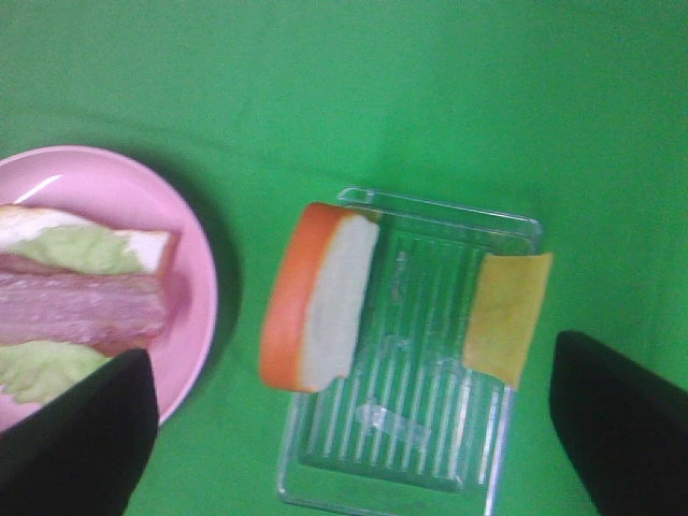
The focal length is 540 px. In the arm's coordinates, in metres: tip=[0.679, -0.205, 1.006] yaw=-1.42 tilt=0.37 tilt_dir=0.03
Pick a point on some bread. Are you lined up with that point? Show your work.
Bread: at (323, 296)
Where the gripper would land: (323, 302)
Gap right in the picture ≈ 0.000 m
Gap up in the picture ≈ 0.002 m
Picture right, in the arm's axes = (cos(yaw), sin(yaw)) = (cos(-1.42), sin(-1.42)) = (0.150, -0.989)
Picture up, in the arm's axes = (-sin(yaw), cos(yaw)) = (0.989, 0.150)
Move = gap right × picture right + gap up × picture up = 0.000 × (0.150, -0.989) + 0.002 × (0.989, 0.150) = (0.002, 0.000) m
New position = tip + move = (0.679, -0.205) + (0.002, 0.000) = (0.681, -0.205) m
Length of the move = √(0.002² + 0.000²) = 0.002 m
Lined up (within 0.02 m)? 0.002 < 0.02, so yes
